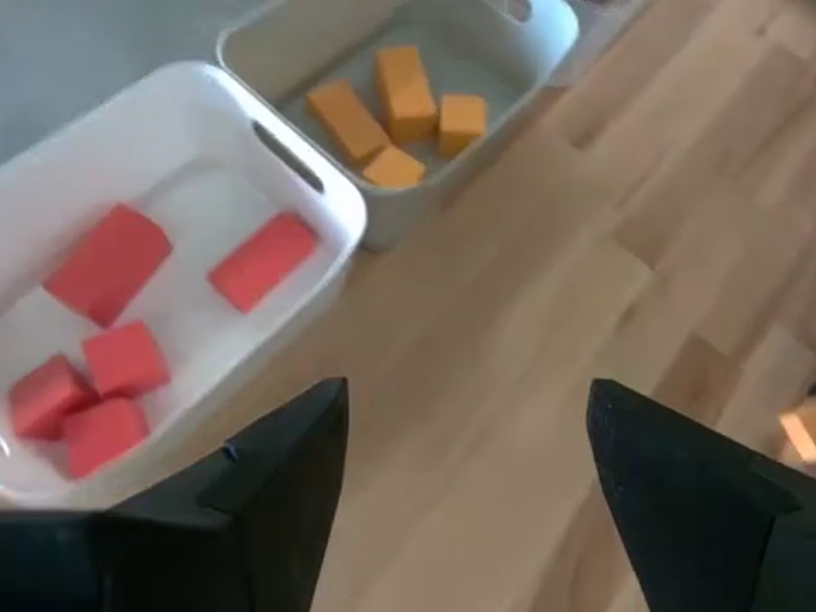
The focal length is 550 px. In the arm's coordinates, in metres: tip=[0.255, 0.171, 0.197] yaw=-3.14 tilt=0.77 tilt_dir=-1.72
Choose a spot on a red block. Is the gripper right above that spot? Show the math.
Red block: pixel (119, 254)
Where the gripper would land: (393, 497)
Offset right in the image ≈ -0.157 m
Offset up in the image ≈ 0.124 m
Image right, in the arm's axes = (cos(yaw), sin(yaw)) = (cos(-3.14), sin(-3.14)) = (-1.000, -0.002)
Image up, in the arm's axes = (-sin(yaw), cos(yaw)) = (0.002, -1.000)
Move = offset right * image right + offset up * image up = -0.157 * (-1.000, -0.002) + 0.124 * (0.002, -1.000) = (0.157, -0.124) m
New position = tip + move = (0.255, 0.171) + (0.157, -0.124) = (0.412, 0.047) m
Length of the move = sqrt(0.157^2 + (-0.124)^2) = 0.200 m
Lined up (within 0.02 m)? 0.200 >= 0.02, so no
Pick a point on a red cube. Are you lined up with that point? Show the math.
Red cube: pixel (51, 391)
Where the gripper would land: (393, 497)
Offset right in the image ≈ -0.170 m
Offset up in the image ≈ 0.044 m
Image right, in the arm's axes = (cos(yaw), sin(yaw)) = (cos(-3.14), sin(-3.14)) = (-1.000, -0.002)
Image up, in the arm's axes = (-sin(yaw), cos(yaw)) = (0.002, -1.000)
Move = offset right * image right + offset up * image up = -0.170 * (-1.000, -0.002) + 0.044 * (0.002, -1.000) = (0.170, -0.044) m
New position = tip + move = (0.255, 0.171) + (0.170, -0.044) = (0.425, 0.127) m
Length of the move = sqrt(0.170^2 + (-0.044)^2) = 0.176 m
Lined up (within 0.02 m)? 0.176 >= 0.02, so no
